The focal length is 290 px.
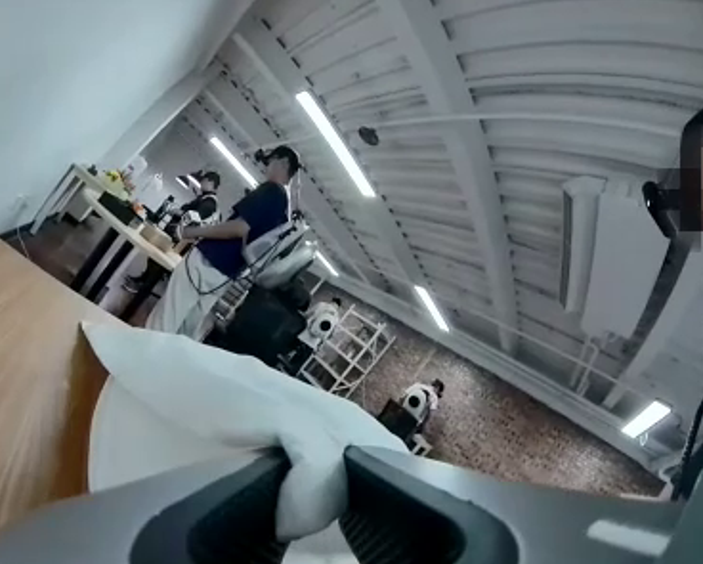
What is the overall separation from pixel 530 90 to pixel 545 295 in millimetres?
2362

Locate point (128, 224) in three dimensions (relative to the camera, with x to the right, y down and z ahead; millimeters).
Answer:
(-1262, -361, 1369)

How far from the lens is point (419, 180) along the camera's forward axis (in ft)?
10.381

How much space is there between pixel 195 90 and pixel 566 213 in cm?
428.4

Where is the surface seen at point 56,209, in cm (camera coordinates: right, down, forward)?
(-312.7, -88.7, 215.7)

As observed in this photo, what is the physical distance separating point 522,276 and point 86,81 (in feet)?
13.521

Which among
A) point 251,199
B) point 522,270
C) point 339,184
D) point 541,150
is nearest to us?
point 251,199

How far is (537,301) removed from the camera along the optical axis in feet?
11.015

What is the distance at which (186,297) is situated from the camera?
1.420 metres

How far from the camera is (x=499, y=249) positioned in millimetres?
2861

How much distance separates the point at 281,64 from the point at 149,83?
4.302 feet

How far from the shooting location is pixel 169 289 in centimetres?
139.0

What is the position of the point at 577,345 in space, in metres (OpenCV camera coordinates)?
(2.976, 0.750, 3.289)

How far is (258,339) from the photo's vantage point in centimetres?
187.3

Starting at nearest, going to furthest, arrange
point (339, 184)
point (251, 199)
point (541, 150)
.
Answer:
point (251, 199), point (541, 150), point (339, 184)

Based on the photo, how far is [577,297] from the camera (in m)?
2.259

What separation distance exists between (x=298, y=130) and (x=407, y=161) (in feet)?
5.714

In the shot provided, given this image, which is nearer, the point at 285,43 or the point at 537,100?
the point at 537,100

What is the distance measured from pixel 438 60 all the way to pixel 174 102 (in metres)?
3.265

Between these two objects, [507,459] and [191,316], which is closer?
[191,316]

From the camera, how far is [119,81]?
1363mm

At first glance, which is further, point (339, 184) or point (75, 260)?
point (339, 184)

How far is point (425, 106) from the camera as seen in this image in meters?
2.260
